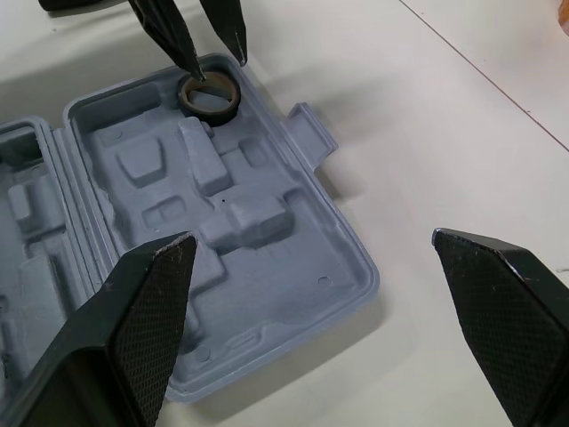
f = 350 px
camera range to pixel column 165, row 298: 7.7 cm
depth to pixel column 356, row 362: 17.8 cm
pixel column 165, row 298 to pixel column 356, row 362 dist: 13.2 cm
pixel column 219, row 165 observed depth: 21.3 cm
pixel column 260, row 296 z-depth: 18.7 cm
